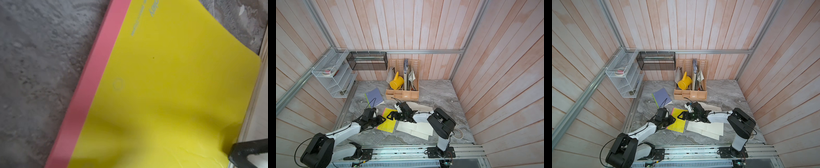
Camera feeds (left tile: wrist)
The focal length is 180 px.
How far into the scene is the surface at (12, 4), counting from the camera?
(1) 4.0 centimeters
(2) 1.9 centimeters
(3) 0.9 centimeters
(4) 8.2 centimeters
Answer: 4
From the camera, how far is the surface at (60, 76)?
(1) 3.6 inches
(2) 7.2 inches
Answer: 1
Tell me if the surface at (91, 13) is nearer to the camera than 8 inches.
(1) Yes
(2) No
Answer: 1
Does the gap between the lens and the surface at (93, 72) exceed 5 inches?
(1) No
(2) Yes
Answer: 1
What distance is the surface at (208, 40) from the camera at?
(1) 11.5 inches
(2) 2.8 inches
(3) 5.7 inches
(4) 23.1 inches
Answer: 3
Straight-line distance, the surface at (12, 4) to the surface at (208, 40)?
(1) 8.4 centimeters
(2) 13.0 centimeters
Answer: 2
